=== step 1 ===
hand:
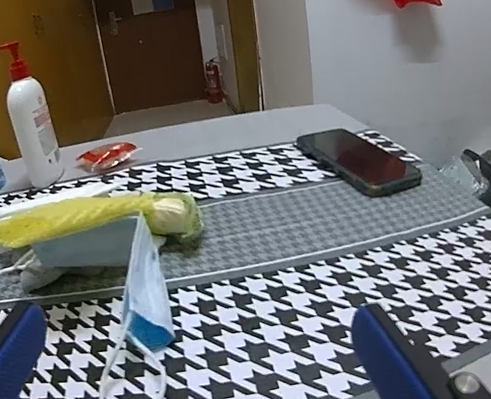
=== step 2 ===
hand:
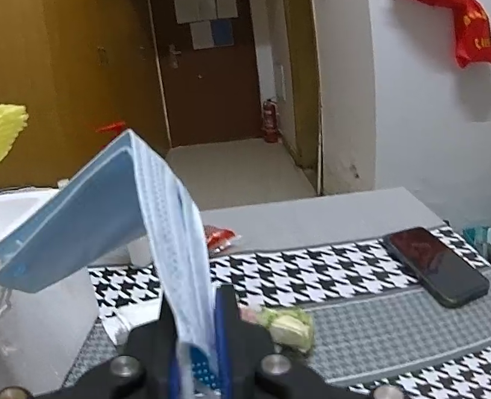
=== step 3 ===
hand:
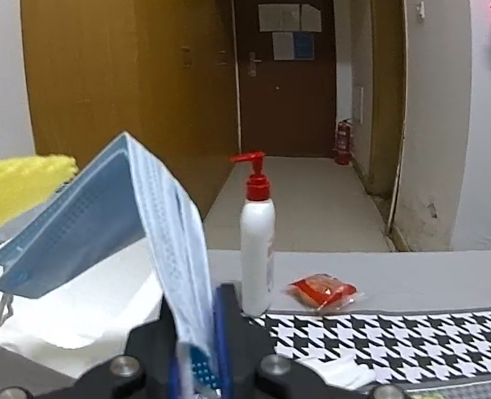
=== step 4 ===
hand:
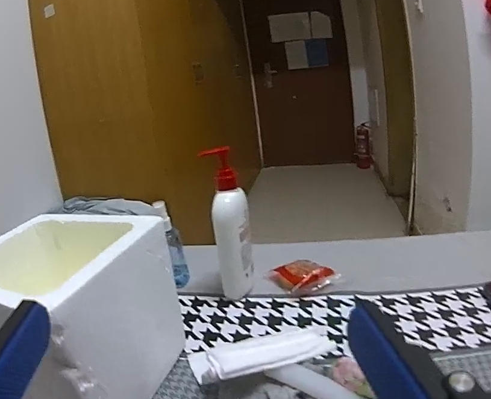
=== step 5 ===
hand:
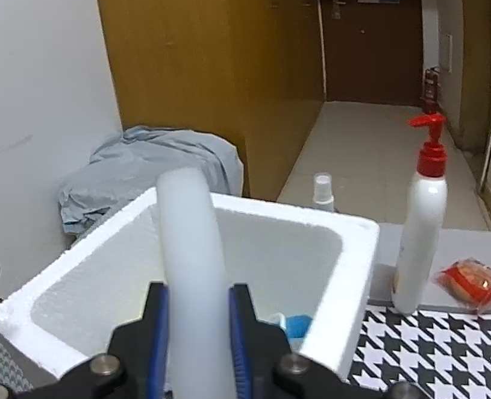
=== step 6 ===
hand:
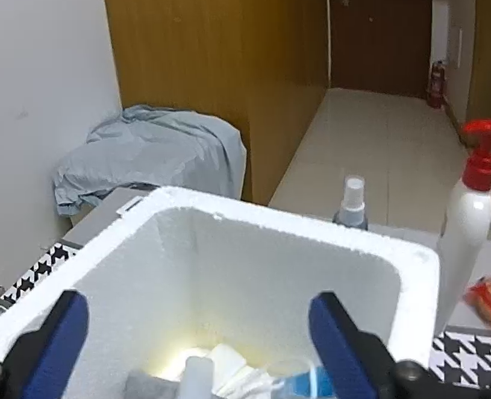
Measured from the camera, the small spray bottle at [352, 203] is 31.4 centimeters away.
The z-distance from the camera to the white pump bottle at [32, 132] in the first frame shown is 40.4 centimeters.
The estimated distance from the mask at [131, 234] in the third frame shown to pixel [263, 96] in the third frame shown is 383.4 centimeters.
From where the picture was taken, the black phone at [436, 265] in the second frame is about 41.9 centimeters away.
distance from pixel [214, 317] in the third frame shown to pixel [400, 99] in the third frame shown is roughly 287.2 centimeters
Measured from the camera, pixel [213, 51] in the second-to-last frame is 132.3 centimeters away.
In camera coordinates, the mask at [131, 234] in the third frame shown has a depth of 15.3 centimeters.
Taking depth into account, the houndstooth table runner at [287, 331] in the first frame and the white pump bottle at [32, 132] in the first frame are 38.6 centimeters apart.
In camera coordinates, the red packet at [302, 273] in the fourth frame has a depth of 48.8 centimeters.
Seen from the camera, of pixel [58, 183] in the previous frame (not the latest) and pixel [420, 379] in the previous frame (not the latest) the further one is pixel [58, 183] in the previous frame (not the latest).
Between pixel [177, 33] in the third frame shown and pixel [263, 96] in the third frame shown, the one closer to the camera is pixel [177, 33] in the third frame shown.
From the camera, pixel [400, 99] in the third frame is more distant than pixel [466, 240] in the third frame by 126.1 centimeters.
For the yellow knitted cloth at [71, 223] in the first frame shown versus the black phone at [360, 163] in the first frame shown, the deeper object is the black phone.
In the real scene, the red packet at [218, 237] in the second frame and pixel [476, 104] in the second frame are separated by 143.2 centimeters, point to point.
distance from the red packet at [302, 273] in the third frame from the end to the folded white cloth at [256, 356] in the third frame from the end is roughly 19.5 centimeters
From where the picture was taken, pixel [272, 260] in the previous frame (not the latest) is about 25.6 centimeters away.
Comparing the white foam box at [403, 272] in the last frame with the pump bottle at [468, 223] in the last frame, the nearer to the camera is the white foam box.
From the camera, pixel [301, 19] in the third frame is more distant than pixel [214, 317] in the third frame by 336.9 centimeters.
